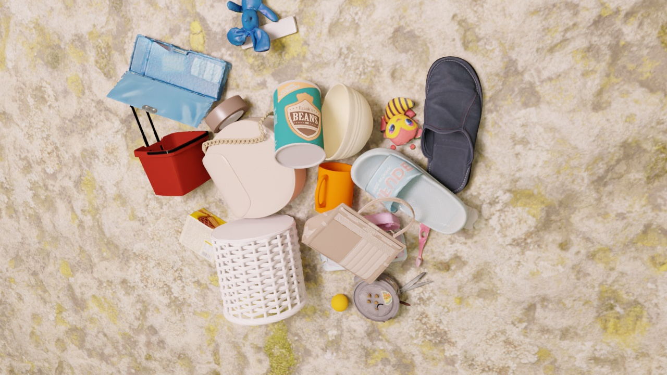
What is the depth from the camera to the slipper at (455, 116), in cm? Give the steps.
Edges: (458, 57), (447, 188)
Real size across the line of sight: about 24.7 cm
Apparent size = sqrt((458 - 447)^2 + (188 - 57)^2) = 131 px
Focal length: about 480 px
Distance from the camera = focal length * real size / apparent size = 480 * 24.7 / 131 = 90.5 cm
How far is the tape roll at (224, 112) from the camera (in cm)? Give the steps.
Edges: (208, 126), (244, 100)
Real size across the line of sight: about 9.4 cm
Apparent size = sqrt((244 - 208)^2 + (126 - 100)^2) = 44 px
Distance from the camera = focal length * real size / apparent size = 480 * 9.4 / 44 = 102.5 cm
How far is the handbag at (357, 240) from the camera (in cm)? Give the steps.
Edges: (305, 222), (414, 222)
Real size across the line of sight: about 20.9 cm
Apparent size = 414 - 305 = 109 px
Distance from the camera = focal length * real size / apparent size = 480 * 20.9 / 109 = 92.0 cm
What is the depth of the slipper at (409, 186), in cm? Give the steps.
Edges: (356, 158), (466, 223)
Real size across the line of sight: about 24.5 cm
Apparent size = sqrt((466 - 356)^2 + (223 - 158)^2) = 128 px
Distance from the camera = focal length * real size / apparent size = 480 * 24.5 / 128 = 91.9 cm
